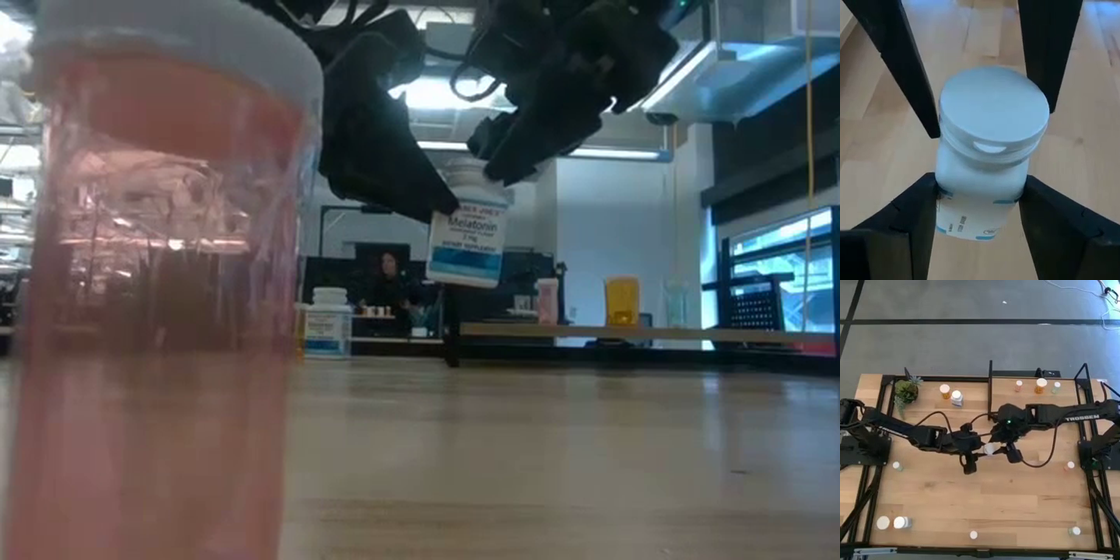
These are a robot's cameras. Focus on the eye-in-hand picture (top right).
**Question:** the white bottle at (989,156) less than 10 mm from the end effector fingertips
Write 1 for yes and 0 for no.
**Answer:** 0

